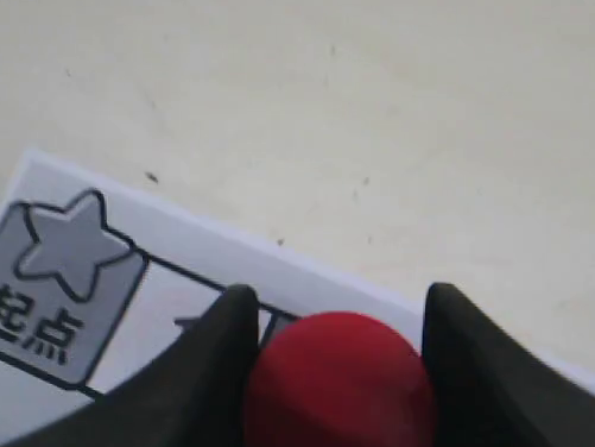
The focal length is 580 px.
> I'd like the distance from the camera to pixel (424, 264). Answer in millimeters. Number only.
198
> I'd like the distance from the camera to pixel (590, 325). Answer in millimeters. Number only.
190
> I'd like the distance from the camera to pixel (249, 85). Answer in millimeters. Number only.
218
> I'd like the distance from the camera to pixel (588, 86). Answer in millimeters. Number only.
212
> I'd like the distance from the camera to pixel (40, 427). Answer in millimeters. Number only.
191
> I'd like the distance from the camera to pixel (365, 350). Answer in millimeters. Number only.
107
